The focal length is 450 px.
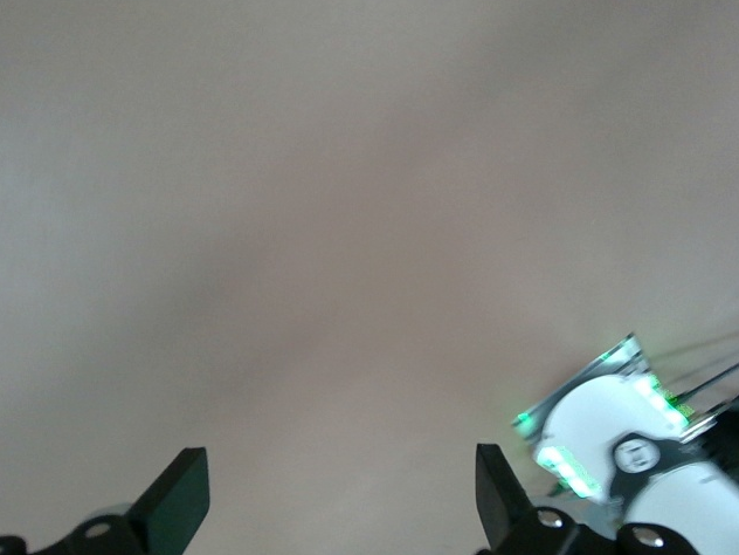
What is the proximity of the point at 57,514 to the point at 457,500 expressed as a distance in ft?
1.611

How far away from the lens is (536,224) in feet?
1.582

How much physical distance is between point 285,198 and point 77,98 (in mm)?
172

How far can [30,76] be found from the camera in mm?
330

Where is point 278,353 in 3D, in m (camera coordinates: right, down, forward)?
(-0.094, 0.079, 0.472)

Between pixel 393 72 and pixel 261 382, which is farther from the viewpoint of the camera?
pixel 261 382

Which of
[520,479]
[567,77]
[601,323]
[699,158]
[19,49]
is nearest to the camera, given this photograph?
[19,49]

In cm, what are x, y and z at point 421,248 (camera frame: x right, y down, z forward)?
(5.3, -2.9, 46.2)

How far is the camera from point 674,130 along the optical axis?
0.475m

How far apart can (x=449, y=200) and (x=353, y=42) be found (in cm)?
16.7

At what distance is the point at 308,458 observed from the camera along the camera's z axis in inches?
21.21

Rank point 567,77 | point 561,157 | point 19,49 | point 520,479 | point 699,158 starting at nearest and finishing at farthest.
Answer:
point 19,49, point 567,77, point 561,157, point 699,158, point 520,479

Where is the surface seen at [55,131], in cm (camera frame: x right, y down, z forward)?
(-24.1, -11.2, 34.7)

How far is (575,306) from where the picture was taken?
0.542 meters

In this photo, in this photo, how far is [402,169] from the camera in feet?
1.388

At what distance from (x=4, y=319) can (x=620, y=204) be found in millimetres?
617

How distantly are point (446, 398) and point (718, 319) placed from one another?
40.1 centimetres

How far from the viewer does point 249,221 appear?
0.410 meters

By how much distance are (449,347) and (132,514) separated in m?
0.435

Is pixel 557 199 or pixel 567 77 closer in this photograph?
pixel 567 77

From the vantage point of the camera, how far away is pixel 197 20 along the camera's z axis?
1.114 feet

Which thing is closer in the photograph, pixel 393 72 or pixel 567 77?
pixel 393 72

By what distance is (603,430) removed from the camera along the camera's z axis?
54.0cm
